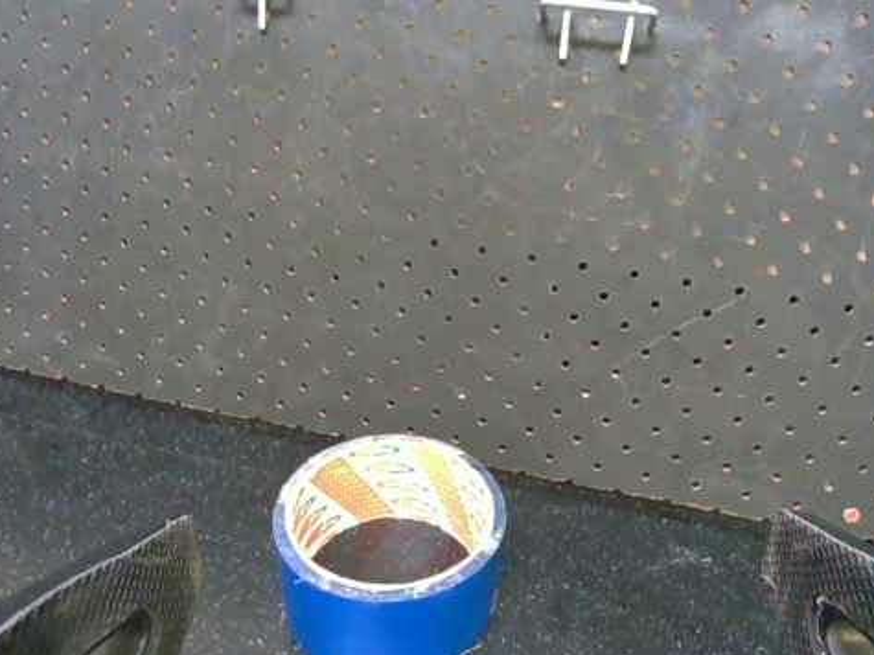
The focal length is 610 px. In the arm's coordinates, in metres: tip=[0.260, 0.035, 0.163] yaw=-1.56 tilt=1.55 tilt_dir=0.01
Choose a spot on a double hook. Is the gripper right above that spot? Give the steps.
Double hook: pixel (626, 37)
Going straight down, the gripper lands: below the picture
Gap right in the picture: about 0.058 m
Gap up in the picture: about 0.246 m
Picture right, in the arm's axes = (cos(yaw), sin(yaw)) = (cos(-1.56), sin(-1.56)) = (0.011, -1.000)
Picture up, in the arm's axes = (-sin(yaw), cos(yaw)) = (1.000, 0.011)
Move = gap right * picture right + gap up * picture up = 0.058 * (0.011, -1.000) + 0.246 * (1.000, 0.011) = (0.247, -0.055) m
Goal = tip + move = (0.260, 0.035) + (0.247, -0.055) = (0.507, -0.020) m
Length of the move = sqrt(0.247^2 + (-0.055)^2) = 0.253 m
Lined up (within 0.02 m)? 0.253 >= 0.02, so no
